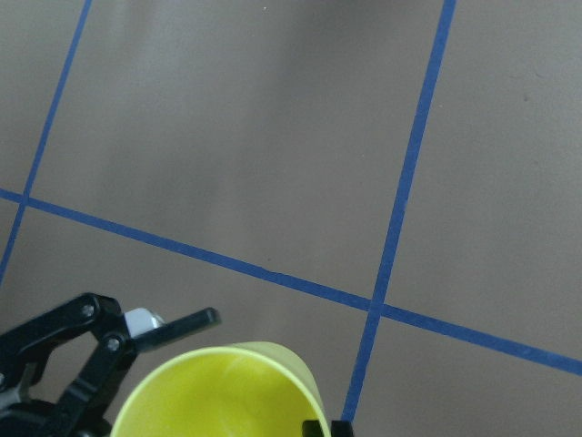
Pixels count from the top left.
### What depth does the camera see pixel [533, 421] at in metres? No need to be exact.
0.29 m

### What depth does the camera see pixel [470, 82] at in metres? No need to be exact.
0.34 m

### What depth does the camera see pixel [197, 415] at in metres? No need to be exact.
0.20 m

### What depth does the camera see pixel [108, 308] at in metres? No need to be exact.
0.20 m

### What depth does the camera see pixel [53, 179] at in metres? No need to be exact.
0.46 m

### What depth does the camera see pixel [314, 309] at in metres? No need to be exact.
0.35 m

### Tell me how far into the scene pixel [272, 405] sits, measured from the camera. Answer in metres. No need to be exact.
0.22 m

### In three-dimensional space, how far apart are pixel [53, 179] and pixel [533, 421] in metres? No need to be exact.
0.50 m

